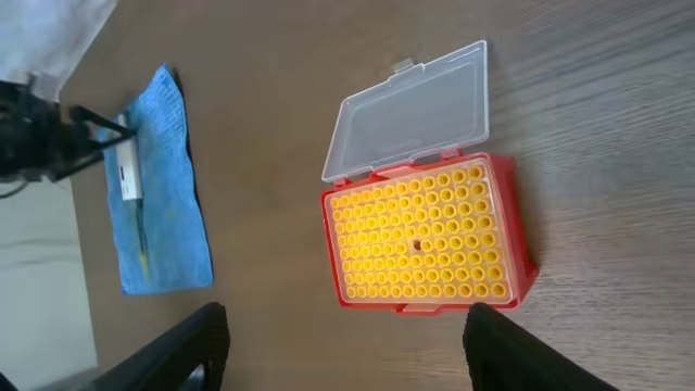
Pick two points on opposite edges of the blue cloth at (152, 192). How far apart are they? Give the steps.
Actual span ≈ 30.3 cm
Opposite edges: (138, 98), (168, 291)
Span in pixels = sqrt((168 - 138)^2 + (291 - 98)^2) = 195 px
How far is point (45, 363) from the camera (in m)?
1.24
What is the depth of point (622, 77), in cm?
19.4
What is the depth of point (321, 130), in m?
0.33
